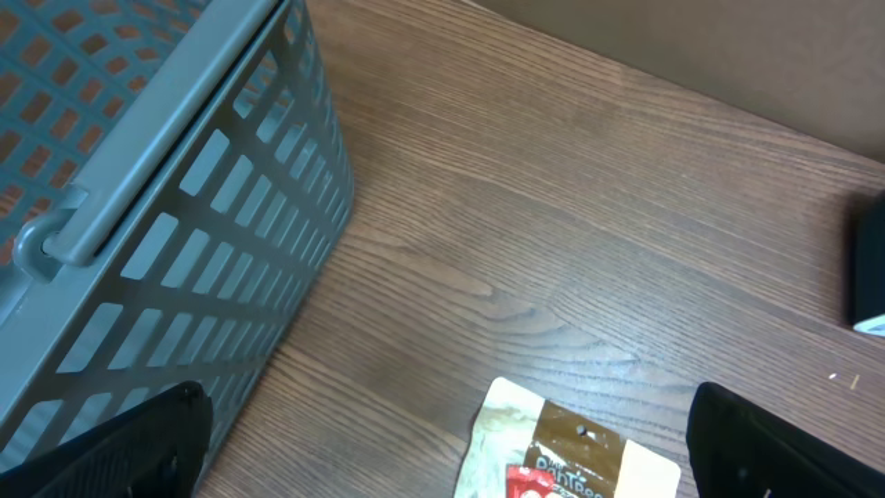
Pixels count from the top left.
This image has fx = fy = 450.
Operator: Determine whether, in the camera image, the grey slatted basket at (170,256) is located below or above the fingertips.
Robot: Above
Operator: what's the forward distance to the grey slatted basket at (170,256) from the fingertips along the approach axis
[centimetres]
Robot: 8.4 centimetres
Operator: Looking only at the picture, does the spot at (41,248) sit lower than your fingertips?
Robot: No
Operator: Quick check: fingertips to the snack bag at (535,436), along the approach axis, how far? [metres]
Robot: 0.179 metres
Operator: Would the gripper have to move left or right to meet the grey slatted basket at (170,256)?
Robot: Left
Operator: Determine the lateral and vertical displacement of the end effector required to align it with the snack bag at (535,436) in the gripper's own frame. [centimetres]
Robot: Right by 7.2 centimetres, then down by 21.2 centimetres
